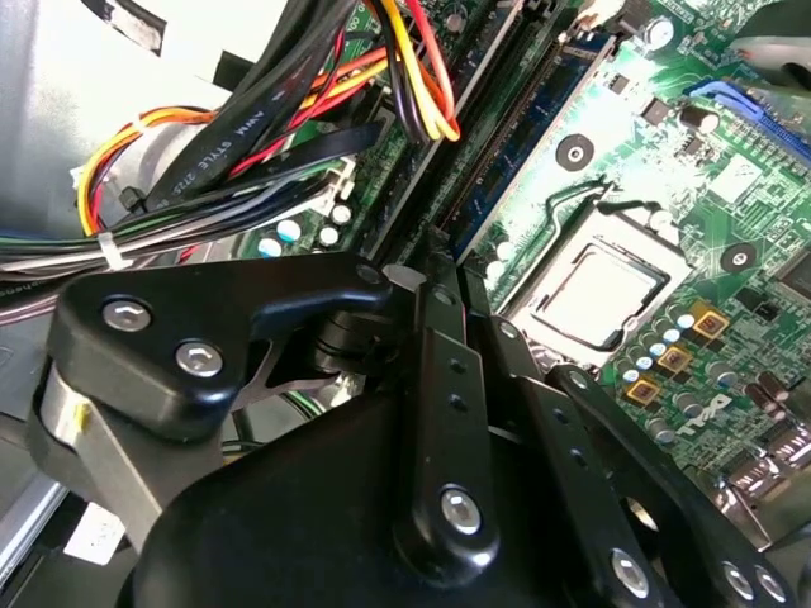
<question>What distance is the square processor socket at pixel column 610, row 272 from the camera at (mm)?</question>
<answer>175 millimetres</answer>
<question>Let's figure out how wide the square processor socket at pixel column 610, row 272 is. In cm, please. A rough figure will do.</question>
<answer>6 centimetres</answer>
